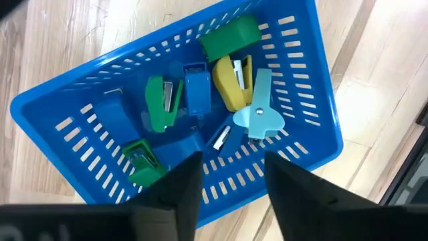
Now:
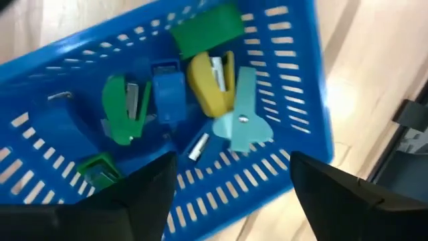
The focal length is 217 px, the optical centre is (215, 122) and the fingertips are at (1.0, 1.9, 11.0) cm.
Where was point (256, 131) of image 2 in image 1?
[271, 121]
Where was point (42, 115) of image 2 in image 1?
[100, 106]
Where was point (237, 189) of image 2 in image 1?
[255, 174]
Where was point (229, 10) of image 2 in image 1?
[247, 21]
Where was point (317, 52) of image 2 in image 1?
[322, 52]
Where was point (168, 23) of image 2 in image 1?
[198, 32]
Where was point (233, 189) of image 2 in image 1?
[250, 175]
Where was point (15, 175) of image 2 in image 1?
[82, 148]
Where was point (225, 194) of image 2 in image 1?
[244, 178]
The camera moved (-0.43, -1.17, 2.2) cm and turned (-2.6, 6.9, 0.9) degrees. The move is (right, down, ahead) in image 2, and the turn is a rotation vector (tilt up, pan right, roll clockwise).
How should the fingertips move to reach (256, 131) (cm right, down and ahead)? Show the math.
Same point in image 1: (271, 121)
Lens distortion: small
Corrected for the turn = (271, 121) rotated by (2.6, -6.9, -0.9) degrees = (244, 111)
Shift in y = 111 - 131 = -20 px
Pixels from centre = 111 - 122 = -11 px
Depth = (focal length × move down - pixels from centre × move ahead) / shift = (217 × (-1.17) - (-11) × 2.2) / (-20) = (-253.89 - (-24.2)) / (-20) = -229.69 / (-20) = 11.5 cm
Right of the camera = (x - centre x) × depth / focal length = (256 - 215) × 11.5 / 217 = 2.2 cm
Down from the camera = (y - centre y) × depth / focal length = (131 - 122) × 11.5 / 217 = 0.5 cm
Offset = (right, down, depth) - fingertips = (2.2, 0.5, 11.5) - (1.0, 1.9, 11.0) = (1.2, -1.4, 0.5) cm
Between the fingers? maybe
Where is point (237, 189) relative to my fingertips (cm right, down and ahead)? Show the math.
Same point in image 1: (255, 174)
Lens distortion: small
Corrected for the turn = (255, 174) rotated by (2.6, -6.9, -0.9) degrees = (229, 163)
Shift in y = 163 - 189 = -26 px
Pixels from centre = 163 - 122 = 41 px
Depth = (focal length × move down - pixels from centre × move ahead) / shift = (217 × (-1.17) - 41 × 2.2) / (-26) = (-253.89 - 90.2) / (-26) = -344.09 / (-26) = 13.2 cm
Right of the camera = (x - centre x) × depth / focal length = (237 - 215) × 13.2 / 217 = 1.3 cm
Down from the camera = (y - centre y) × depth / focal length = (189 - 122) × 13.2 / 217 = 4.1 cm
Offset = (right, down, depth) - fingertips = (1.3, 4.1, 13.2) - (1.0, 1.9, 11.0) = (0.3, 2.2, 2.2) cm
Between the fingers? no
